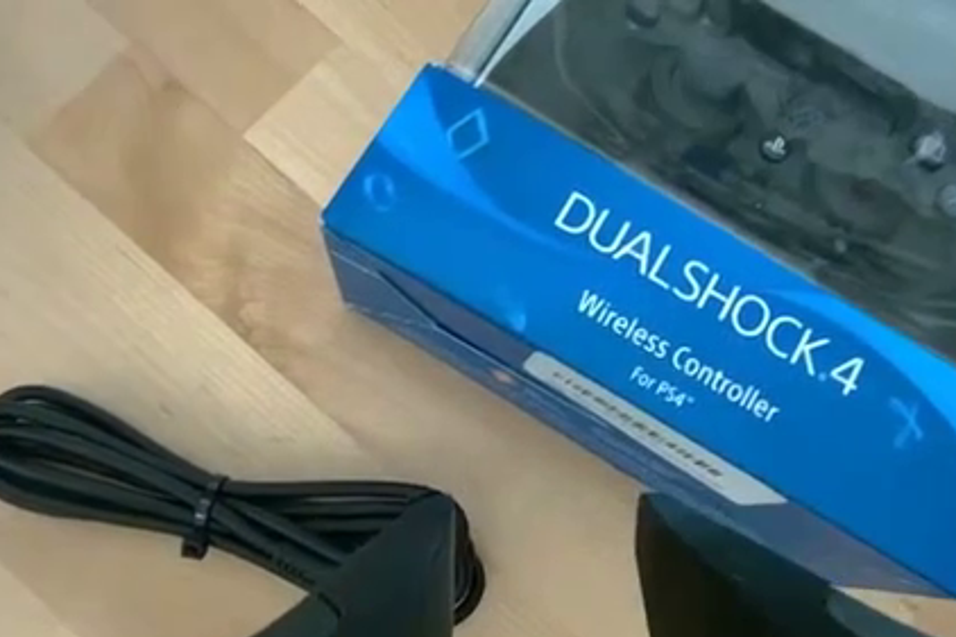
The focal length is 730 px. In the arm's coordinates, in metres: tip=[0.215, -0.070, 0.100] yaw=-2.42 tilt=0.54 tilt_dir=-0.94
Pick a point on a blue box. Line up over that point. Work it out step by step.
Blue box: pixel (610, 304)
Spot straight below the gripper: (496, 536)
Offset right in the image ≈ 0.022 m
Offset up in the image ≈ 0.052 m
Image right, in the arm's axes = (cos(yaw), sin(yaw)) = (cos(-2.42), sin(-2.42)) = (-0.751, -0.661)
Image up, in the arm's axes = (-sin(yaw), cos(yaw)) = (0.661, -0.751)
Move = offset right * image right + offset up * image up = 0.022 * (-0.751, -0.661) + 0.052 * (0.661, -0.751) = (0.018, -0.054) m
Goal = tip + move = (0.215, -0.070) + (0.018, -0.054) = (0.233, -0.124) m
Length of the move = sqrt(0.018^2 + (-0.054)^2) = 0.057 m
Lined up already (within 0.02 m)? 0.057 >= 0.02, so no
